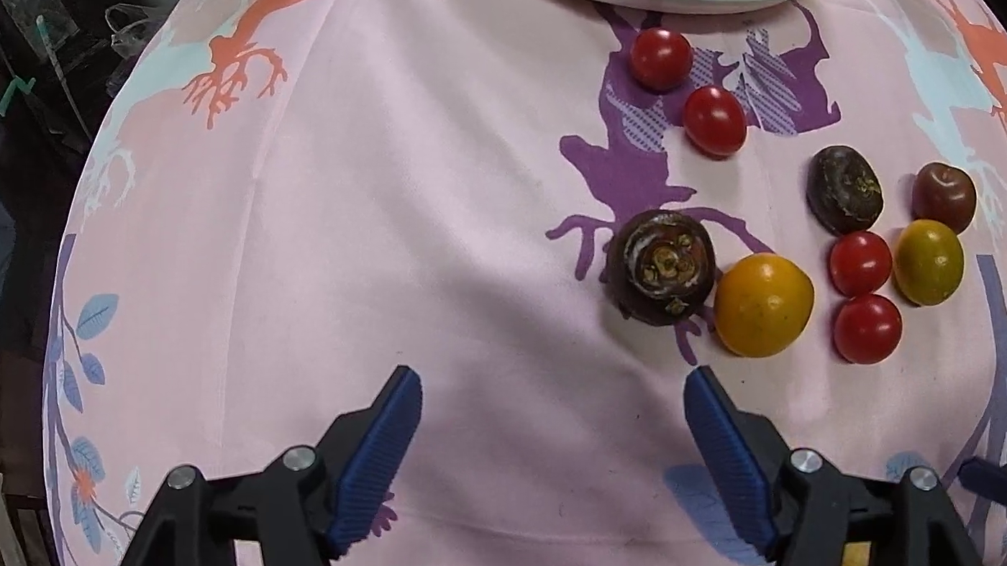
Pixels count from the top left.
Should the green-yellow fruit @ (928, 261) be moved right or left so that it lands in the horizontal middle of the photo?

left

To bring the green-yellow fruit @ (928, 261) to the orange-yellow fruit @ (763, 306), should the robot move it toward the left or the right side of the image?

left

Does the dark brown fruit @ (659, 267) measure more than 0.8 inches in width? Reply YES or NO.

YES

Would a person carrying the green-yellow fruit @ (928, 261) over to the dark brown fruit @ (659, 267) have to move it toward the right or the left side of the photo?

left

